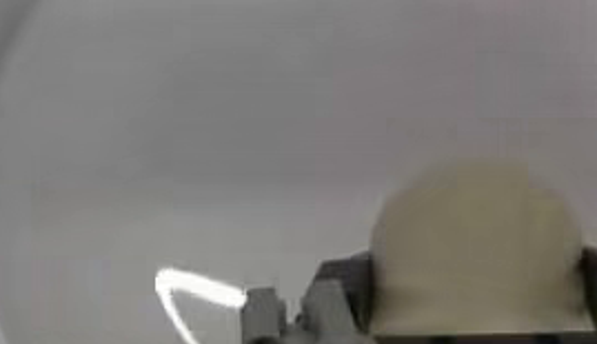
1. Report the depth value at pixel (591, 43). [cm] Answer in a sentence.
The depth is 35.9 cm.
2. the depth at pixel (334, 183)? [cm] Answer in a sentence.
I'd say 37.8 cm.
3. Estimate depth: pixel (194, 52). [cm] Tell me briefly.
Maybe 37.4 cm.
